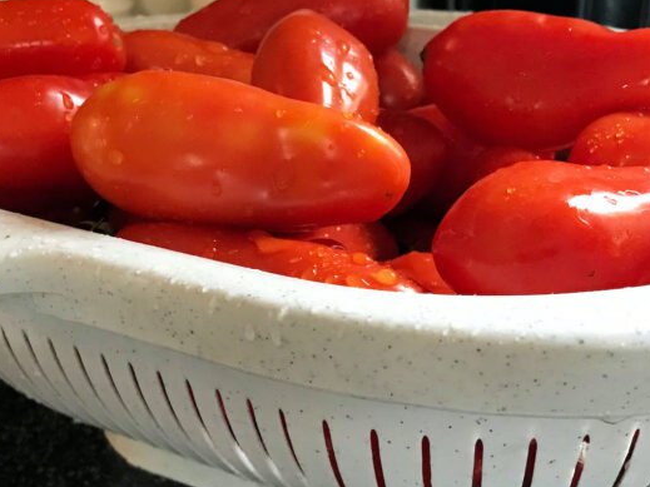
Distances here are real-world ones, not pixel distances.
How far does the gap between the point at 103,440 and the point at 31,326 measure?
15 centimetres

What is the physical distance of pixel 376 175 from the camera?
368mm

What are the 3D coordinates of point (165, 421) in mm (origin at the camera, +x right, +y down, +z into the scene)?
(-59, 66, 390)

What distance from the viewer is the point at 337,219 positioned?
1.25ft

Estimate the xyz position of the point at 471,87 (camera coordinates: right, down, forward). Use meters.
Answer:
(0.06, -0.07, 0.47)

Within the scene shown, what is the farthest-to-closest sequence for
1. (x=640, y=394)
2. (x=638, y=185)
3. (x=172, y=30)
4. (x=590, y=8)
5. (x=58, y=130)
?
(x=590, y=8) → (x=172, y=30) → (x=58, y=130) → (x=638, y=185) → (x=640, y=394)

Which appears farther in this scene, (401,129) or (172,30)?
(172,30)

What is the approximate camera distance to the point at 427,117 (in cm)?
51

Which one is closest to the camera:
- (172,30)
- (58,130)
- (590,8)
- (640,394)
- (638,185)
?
(640,394)

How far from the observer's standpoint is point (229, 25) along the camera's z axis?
0.56 meters

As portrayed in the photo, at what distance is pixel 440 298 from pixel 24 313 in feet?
0.51

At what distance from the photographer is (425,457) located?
340 millimetres

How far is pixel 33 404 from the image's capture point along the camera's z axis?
54 centimetres

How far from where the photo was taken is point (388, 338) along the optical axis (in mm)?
294

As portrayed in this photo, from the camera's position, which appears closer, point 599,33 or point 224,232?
point 224,232

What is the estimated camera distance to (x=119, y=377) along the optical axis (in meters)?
0.38

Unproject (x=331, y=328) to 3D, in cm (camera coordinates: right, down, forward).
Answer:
(0, 2, 30)

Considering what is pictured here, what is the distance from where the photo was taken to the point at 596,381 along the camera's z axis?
0.29 metres

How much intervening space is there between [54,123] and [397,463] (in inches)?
7.7

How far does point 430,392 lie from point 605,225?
3.3 inches

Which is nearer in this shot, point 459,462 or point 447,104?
point 459,462

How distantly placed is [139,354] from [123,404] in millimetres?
45

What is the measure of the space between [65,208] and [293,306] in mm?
188
